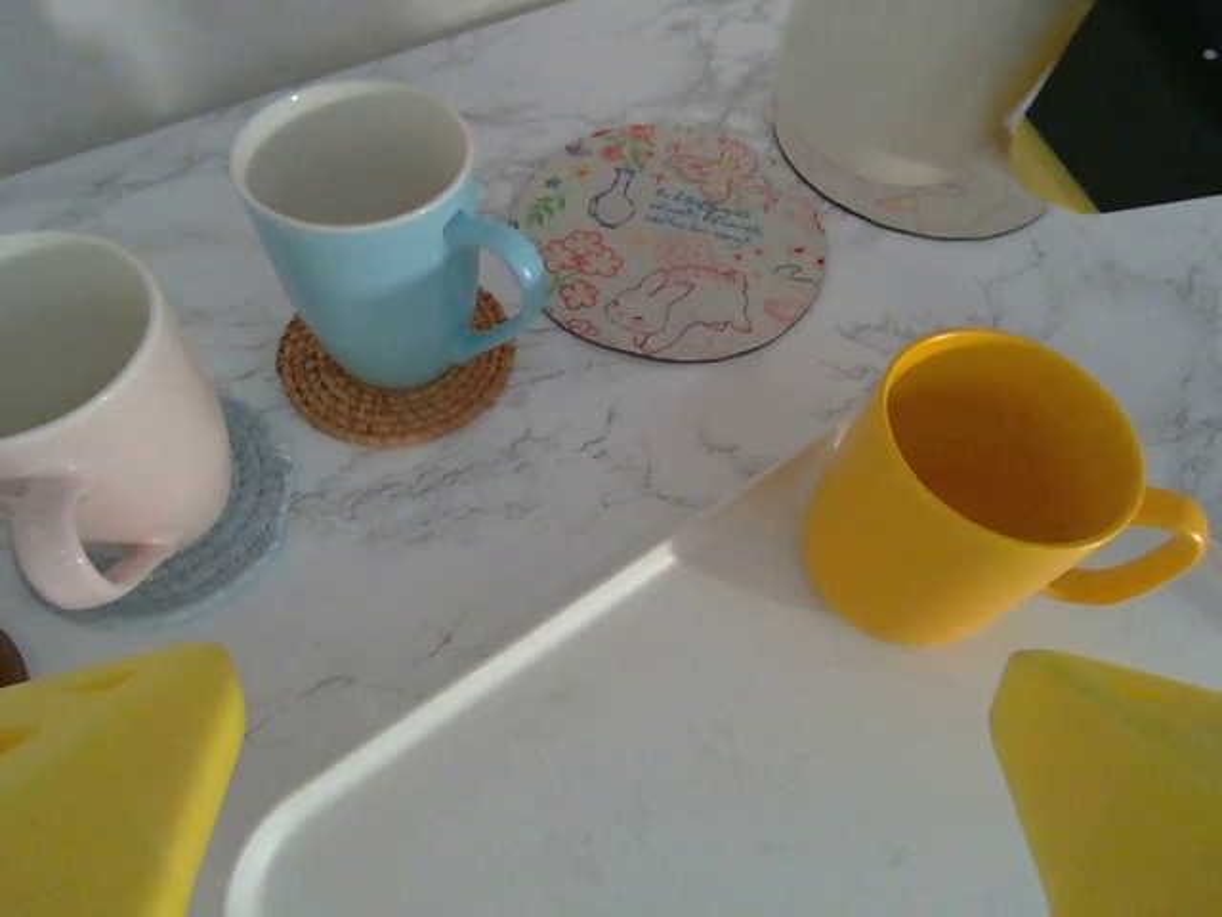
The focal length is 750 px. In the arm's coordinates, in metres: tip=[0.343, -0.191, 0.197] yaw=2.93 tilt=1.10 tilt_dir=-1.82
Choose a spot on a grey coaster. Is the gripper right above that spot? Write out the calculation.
Grey coaster: pixel (210, 545)
Going straight down, the gripper lands at: (578, 843)
Gap right in the picture ≈ -0.148 m
Gap up in the picture ≈ 0.100 m
Picture right, in the arm's axes = (cos(yaw), sin(yaw)) = (cos(2.93), sin(2.93)) = (-0.978, 0.210)
Picture up, in the arm's axes = (-sin(yaw), cos(yaw)) = (-0.210, -0.978)
Move = gap right * picture right + gap up * picture up = -0.148 * (-0.978, 0.210) + 0.100 * (-0.210, -0.978) = (0.124, -0.129) m
Target = tip + move = (0.343, -0.191) + (0.124, -0.129) = (0.467, -0.320) m
Distance to move = sqrt(0.124^2 + (-0.129)^2) = 0.179 m
Lined up (within 0.02 m)? 0.179 >= 0.02, so no
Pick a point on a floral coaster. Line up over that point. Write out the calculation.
Floral coaster: pixel (678, 239)
Going straight down, the gripper lands at: (578, 843)
Gap right in the picture ≈ 0.043 m
Gap up in the picture ≈ 0.290 m
Picture right, in the arm's axes = (cos(yaw), sin(yaw)) = (cos(2.93), sin(2.93)) = (-0.978, 0.210)
Picture up, in the arm's axes = (-sin(yaw), cos(yaw)) = (-0.210, -0.978)
Move = gap right * picture right + gap up * picture up = 0.043 * (-0.978, 0.210) + 0.290 * (-0.210, -0.978) = (-0.103, -0.275) m
Target = tip + move = (0.343, -0.191) + (-0.103, -0.275) = (0.240, -0.466) m
Distance to move = sqrt((-0.103)^2 + (-0.275)^2) = 0.294 m
Lined up already (within 0.02 m)? 0.294 >= 0.02, so no
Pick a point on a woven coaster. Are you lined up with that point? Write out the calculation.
Woven coaster: pixel (396, 415)
Going straight down, the gripper lands at: (578, 843)
Gap right in the picture ≈ -0.087 m
Gap up in the picture ≈ 0.165 m
Picture right, in the arm's axes = (cos(yaw), sin(yaw)) = (cos(2.93), sin(2.93)) = (-0.978, 0.210)
Picture up, in the arm's axes = (-sin(yaw), cos(yaw)) = (-0.210, -0.978)
Move = gap right * picture right + gap up * picture up = -0.087 * (-0.978, 0.210) + 0.165 * (-0.210, -0.978) = (0.050, -0.180) m
Target = tip + move = (0.343, -0.191) + (0.050, -0.180) = (0.393, -0.371) m
Distance to move = sqrt(0.050^2 + (-0.180)^2) = 0.187 m
Lined up (within 0.02 m)? 0.187 >= 0.02, so no
